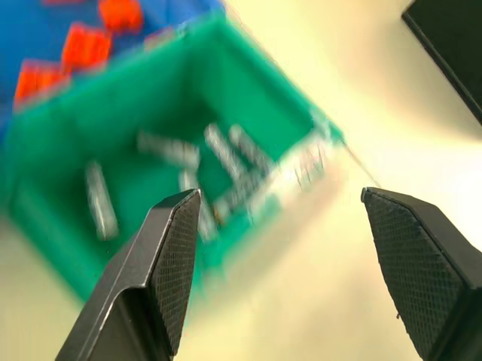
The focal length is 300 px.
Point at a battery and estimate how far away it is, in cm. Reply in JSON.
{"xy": [98, 195], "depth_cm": 20.5}
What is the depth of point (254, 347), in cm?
19.8
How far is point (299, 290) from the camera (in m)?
0.22
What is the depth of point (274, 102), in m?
0.22
